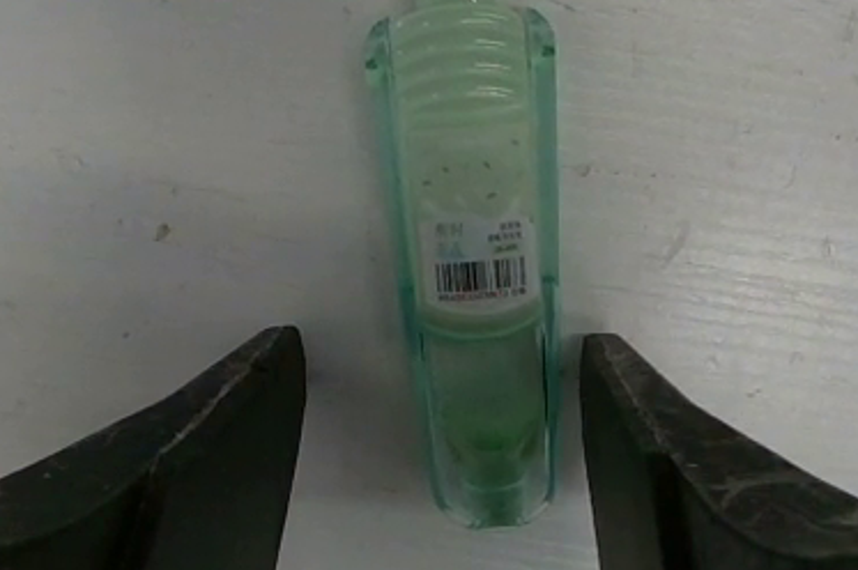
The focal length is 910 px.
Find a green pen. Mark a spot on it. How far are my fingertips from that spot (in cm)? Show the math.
Where the fingertips would meet: pixel (440, 351), depth ≈ 14.9 cm
Green pen: pixel (461, 70), depth ≈ 12.5 cm
Ahead = object depth - fingertip depth = 12.5 - 14.9 = -2.4 cm
Right of the fingertips ≈ 0.4 cm
Down from the fingertips ≈ -4.2 cm
Straight-line distance = √(ahead² + right² + down²) = √((-2.4)² + 0.4² + (-4.2)²) = 4.9 cm
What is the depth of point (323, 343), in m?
0.150
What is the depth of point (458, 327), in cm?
13.5
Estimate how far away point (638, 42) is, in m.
0.135
